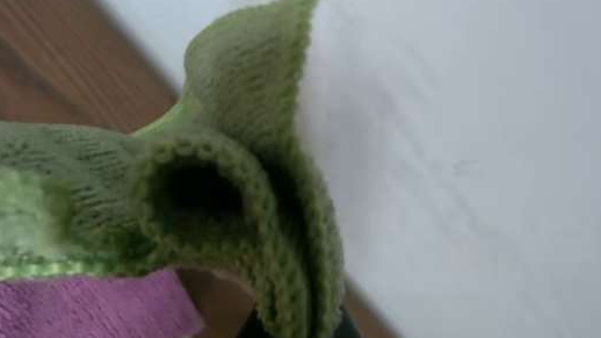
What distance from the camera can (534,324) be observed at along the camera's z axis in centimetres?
33.9

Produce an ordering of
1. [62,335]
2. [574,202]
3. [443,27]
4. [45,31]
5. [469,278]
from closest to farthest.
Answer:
[62,335] < [443,27] < [574,202] < [45,31] < [469,278]

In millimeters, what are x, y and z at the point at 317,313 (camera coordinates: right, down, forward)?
(3, 27, 72)

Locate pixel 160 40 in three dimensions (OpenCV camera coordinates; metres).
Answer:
(-0.130, -0.119, 0.345)

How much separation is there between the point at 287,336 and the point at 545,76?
23.5 centimetres

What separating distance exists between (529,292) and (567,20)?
22.4 centimetres

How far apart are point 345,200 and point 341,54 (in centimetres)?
14.1

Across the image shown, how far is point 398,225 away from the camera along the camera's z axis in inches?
13.66

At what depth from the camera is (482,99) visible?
0.821 ft

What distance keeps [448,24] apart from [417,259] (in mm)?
217

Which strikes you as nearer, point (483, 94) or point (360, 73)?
point (483, 94)

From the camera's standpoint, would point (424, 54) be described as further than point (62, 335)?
Yes

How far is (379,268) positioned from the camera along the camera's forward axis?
1.284ft

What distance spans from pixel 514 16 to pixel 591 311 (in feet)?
0.809

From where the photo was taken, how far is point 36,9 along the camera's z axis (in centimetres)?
29.1

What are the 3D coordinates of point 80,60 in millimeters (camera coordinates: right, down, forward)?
(-179, -88, 301)

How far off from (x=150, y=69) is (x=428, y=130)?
245 mm

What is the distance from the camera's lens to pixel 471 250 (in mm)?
325

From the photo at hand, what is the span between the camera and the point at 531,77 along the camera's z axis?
22.9 cm

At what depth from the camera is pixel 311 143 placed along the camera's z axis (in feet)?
1.114

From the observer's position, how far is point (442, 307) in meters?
0.381

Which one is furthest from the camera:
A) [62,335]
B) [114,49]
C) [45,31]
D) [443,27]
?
[114,49]

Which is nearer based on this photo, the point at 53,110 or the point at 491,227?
the point at 53,110
